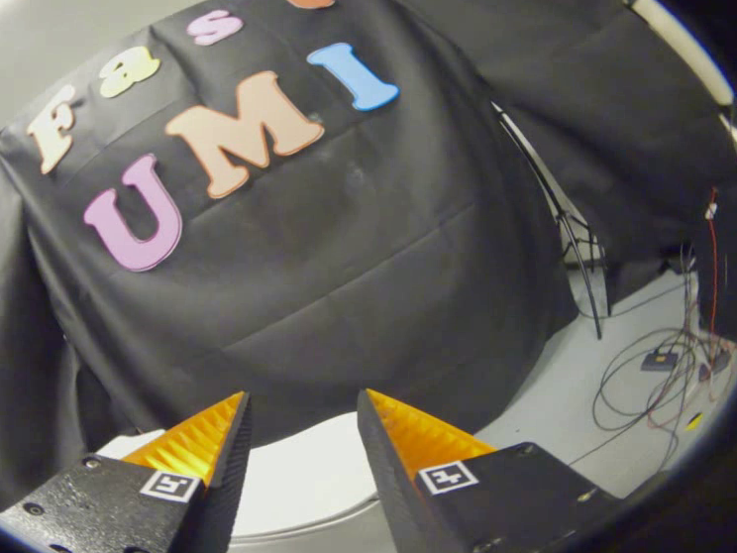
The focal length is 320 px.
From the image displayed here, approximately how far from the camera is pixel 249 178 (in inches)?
26.44

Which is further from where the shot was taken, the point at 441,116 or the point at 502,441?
the point at 441,116

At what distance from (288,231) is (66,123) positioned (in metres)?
0.935

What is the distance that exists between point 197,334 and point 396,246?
0.520 m

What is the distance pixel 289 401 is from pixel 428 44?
4.032ft

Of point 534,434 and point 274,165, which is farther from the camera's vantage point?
point 274,165

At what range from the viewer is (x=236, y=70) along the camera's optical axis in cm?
64.0

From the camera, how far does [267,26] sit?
64.2cm

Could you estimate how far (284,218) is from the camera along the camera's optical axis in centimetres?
68.7

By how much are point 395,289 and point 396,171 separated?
31.4 centimetres

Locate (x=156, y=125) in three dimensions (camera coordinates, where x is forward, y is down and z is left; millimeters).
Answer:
(621, -466, 554)

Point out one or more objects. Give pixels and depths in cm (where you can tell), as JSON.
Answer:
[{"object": "black cloth wall", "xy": [309, 303], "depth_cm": 69.5}, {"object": "toilet lid", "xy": [299, 484]}]

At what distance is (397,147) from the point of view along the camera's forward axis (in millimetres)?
717

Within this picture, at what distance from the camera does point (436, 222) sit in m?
0.727

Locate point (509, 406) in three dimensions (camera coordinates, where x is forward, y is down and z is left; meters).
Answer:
(0.680, 0.374, -0.369)

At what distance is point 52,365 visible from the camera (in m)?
0.438

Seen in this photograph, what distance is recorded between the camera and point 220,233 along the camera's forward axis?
0.669 meters
